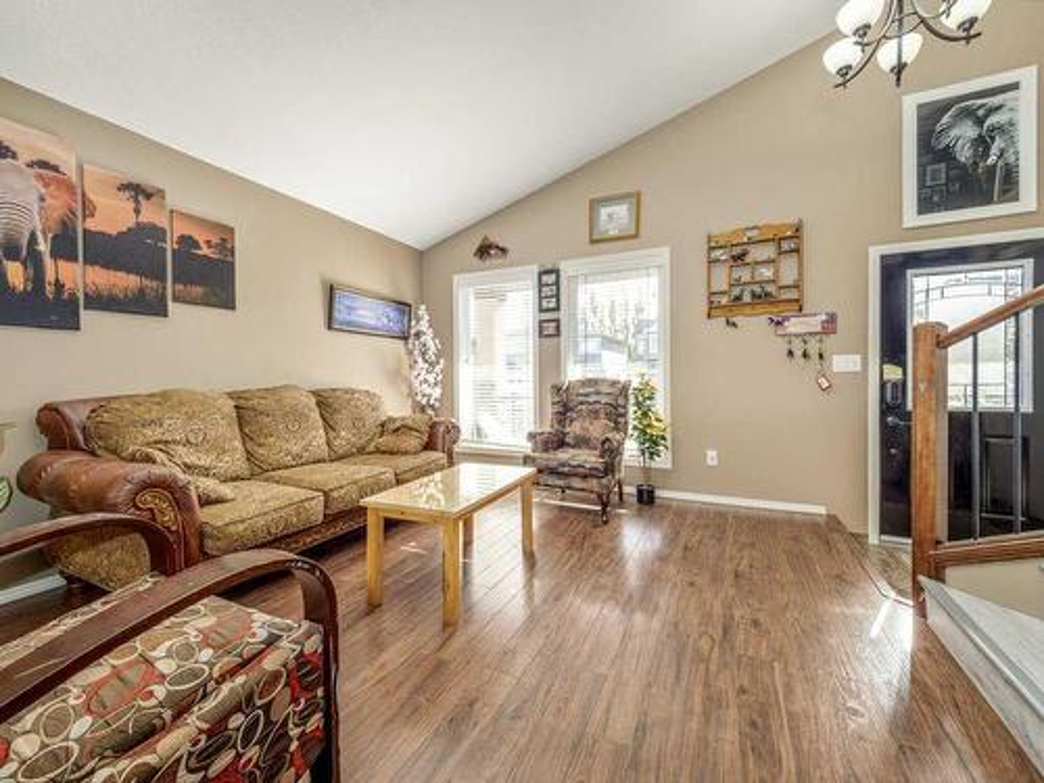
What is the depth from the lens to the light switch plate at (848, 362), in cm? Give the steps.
Edges: (831, 363), (862, 363)
True span across the view ≈ 22.8 cm
Span in the image = 862 − 831 = 31 px
Focal length ≈ 460 px
Distance = focal length × true span / span in the image = 460 × 22.8 / 31 = 338.3 cm
